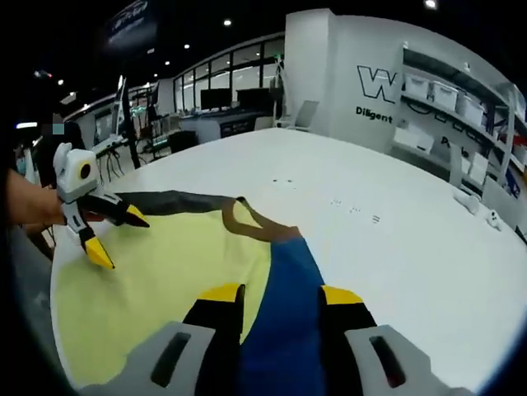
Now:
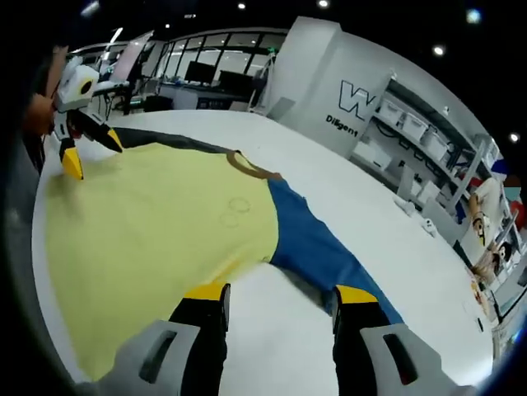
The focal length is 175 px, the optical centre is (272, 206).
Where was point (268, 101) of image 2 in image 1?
[292, 108]
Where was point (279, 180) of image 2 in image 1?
[297, 240]
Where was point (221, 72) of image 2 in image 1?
[238, 91]
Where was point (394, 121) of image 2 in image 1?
[424, 95]
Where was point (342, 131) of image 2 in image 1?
[376, 120]
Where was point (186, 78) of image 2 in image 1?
[203, 107]
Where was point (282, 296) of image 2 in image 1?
out of view
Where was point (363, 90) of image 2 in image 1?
[382, 70]
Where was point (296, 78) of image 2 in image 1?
[312, 78]
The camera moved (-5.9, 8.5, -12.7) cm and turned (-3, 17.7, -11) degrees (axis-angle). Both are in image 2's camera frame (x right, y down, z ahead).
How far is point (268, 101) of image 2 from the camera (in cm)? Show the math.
In image 1: (292, 108)
Lens distortion: too large to triangulate
Depth: about 227.8 cm
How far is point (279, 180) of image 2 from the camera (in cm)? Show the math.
In image 1: (297, 240)
Lens distortion: small
With the camera's turn undone = (297, 240) rotated by (3, -17.7, 11) degrees = (237, 230)
Disparity in y = 230 - 180 = 50 px
Pixels from centre = 230 - 206 = 24 px
Depth = (focal length * move down - pixels from centre * move ahead) / disparity = (175 * 8.5 - 24 * (-12.7)) / 50 = (1487.5 - (-304.8)) / 50 = 1792.3 / 50 = 35.8 cm
